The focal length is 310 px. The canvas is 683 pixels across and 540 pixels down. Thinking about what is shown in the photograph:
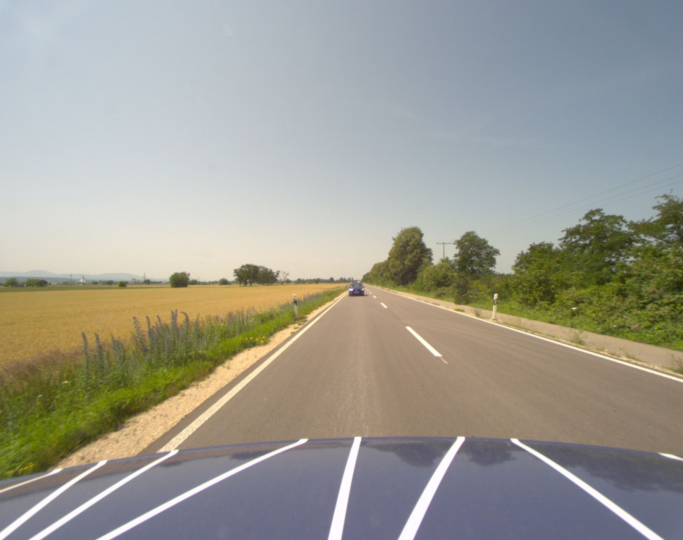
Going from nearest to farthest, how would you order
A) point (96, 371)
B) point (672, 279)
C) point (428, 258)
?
1. point (96, 371)
2. point (672, 279)
3. point (428, 258)

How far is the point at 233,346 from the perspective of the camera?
7933 millimetres

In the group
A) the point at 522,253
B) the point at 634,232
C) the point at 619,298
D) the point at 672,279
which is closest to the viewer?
the point at 672,279

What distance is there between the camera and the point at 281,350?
7714 millimetres

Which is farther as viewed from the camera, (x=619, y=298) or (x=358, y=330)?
(x=619, y=298)

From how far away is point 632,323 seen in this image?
9.79 meters

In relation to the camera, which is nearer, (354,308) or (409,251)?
(354,308)

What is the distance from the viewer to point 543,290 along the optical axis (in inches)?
670

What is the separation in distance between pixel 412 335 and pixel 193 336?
610 cm

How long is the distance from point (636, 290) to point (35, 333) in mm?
25248

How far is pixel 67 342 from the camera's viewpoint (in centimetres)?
1236

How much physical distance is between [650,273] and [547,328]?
4018 millimetres

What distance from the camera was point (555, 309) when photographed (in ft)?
47.3

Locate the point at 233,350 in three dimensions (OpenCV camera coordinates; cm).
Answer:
(-266, 201, 765)

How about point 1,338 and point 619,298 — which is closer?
point 619,298

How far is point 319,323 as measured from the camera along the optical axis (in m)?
12.5

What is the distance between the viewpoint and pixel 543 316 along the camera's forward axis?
14276 mm

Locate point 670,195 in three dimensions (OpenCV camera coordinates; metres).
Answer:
(38.70, -8.70, 34.09)

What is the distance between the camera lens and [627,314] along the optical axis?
1056 cm

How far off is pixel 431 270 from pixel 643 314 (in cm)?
3129

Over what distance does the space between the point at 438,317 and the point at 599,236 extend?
4499 centimetres

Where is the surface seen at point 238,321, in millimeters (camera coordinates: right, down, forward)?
(-3534, 1793, 10669)

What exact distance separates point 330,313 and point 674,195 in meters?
44.4
